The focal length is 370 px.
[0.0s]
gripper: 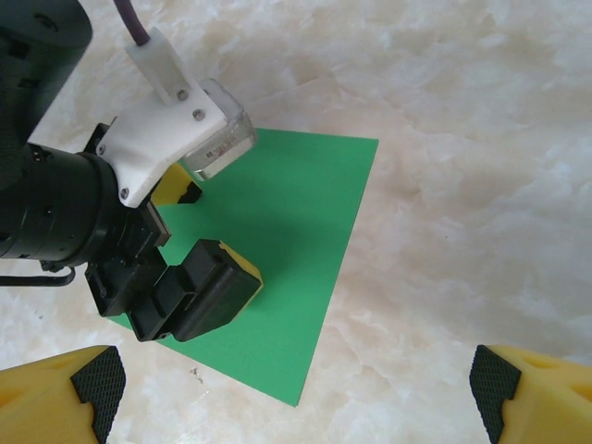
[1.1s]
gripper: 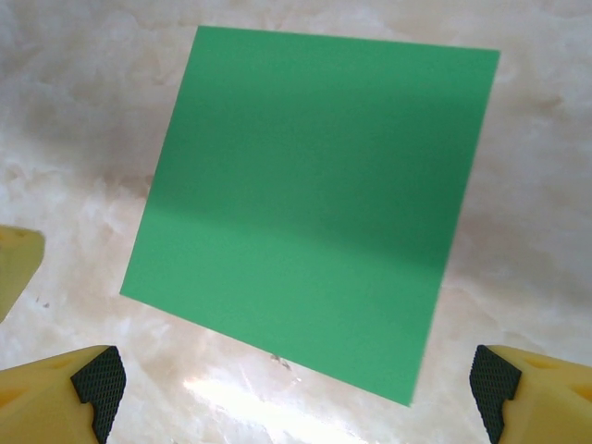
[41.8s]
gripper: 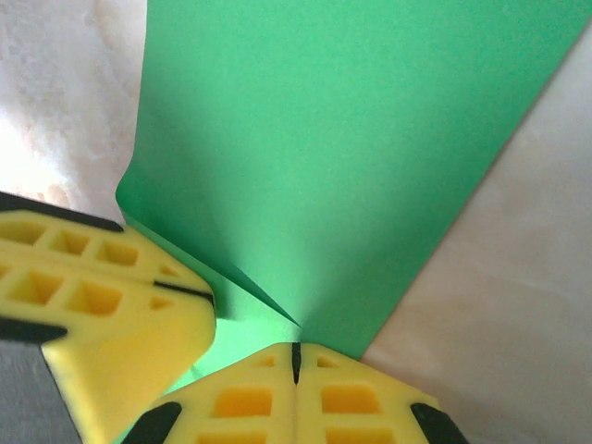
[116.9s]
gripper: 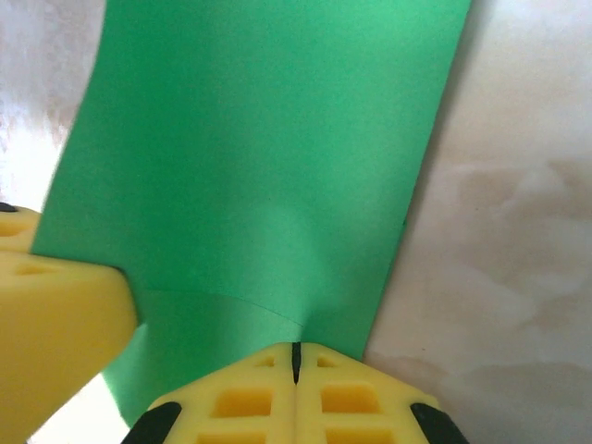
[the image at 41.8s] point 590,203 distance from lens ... 5.1 centimeters
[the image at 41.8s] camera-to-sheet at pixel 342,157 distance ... 7.3 centimeters
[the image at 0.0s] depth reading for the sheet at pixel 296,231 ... 26.5 centimeters
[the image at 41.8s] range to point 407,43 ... 6.0 centimeters
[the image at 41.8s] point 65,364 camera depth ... 7.0 centimeters
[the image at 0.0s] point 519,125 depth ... 23.4 centimeters
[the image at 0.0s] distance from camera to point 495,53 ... 25.7 centimeters
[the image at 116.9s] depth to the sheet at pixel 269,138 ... 8.2 centimeters
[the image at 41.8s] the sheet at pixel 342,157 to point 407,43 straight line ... 2.3 centimeters
